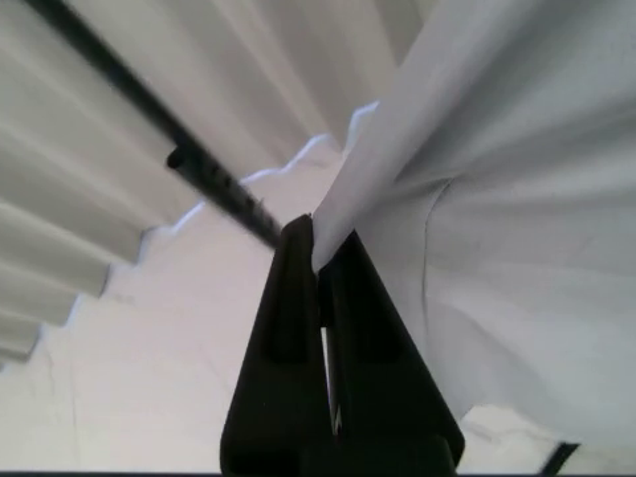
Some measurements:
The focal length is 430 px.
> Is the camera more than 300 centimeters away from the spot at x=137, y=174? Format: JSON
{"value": false}
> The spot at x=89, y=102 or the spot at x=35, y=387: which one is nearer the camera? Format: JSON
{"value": "spot at x=89, y=102"}
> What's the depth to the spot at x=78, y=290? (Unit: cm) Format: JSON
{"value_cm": 125}
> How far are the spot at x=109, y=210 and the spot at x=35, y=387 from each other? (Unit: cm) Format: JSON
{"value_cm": 70}
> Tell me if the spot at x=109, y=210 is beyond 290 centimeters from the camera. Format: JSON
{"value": false}
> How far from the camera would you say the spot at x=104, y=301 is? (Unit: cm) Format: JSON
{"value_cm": 138}
